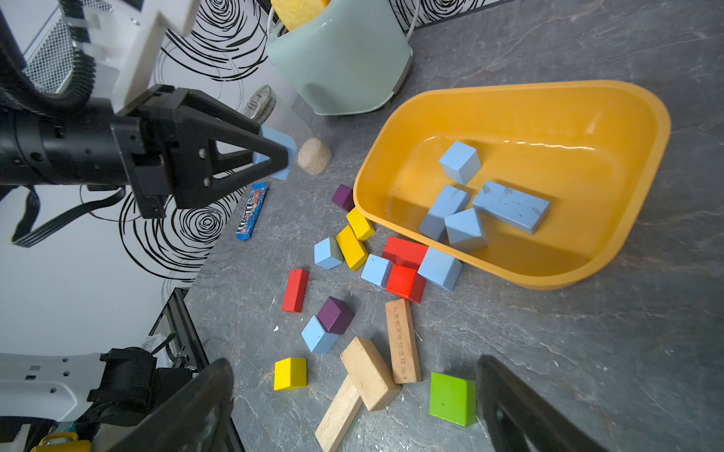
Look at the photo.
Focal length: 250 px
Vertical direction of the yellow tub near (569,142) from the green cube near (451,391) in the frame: up
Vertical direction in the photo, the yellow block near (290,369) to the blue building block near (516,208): up.
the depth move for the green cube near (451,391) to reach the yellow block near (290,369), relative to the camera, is farther
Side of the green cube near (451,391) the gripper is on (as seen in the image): left
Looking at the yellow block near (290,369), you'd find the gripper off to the right in this shot.
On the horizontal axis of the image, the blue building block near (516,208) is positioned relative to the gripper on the right.
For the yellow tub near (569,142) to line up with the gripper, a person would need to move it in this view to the left.
